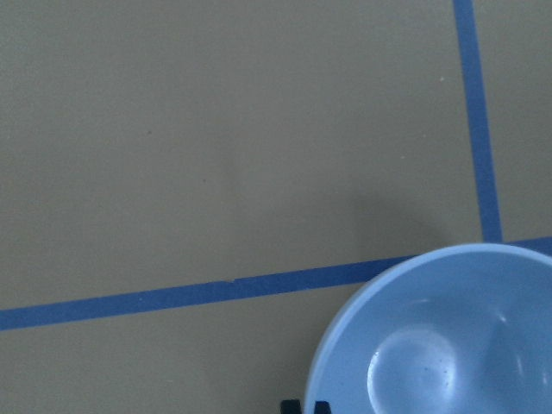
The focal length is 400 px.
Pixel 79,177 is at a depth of 19.4 cm.
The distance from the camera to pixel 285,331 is 19.5 cm.
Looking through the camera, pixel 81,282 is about 19.3 cm away.
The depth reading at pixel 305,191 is 19.7 cm.
